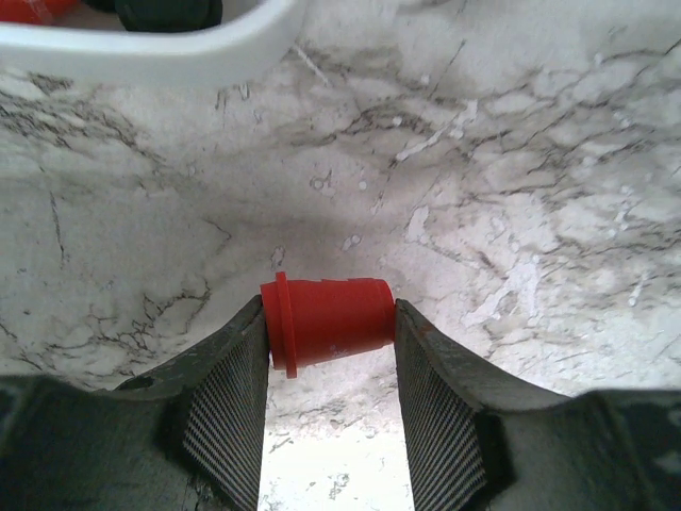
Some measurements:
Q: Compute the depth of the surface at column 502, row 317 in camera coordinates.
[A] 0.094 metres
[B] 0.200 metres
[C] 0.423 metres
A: [B]
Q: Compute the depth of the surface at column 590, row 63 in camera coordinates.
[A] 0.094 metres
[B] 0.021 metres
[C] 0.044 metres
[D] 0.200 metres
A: [D]
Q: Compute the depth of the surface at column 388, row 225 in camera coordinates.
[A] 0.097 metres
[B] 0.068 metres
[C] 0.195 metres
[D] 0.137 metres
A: [C]
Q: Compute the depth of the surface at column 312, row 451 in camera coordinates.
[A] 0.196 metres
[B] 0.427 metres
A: [A]
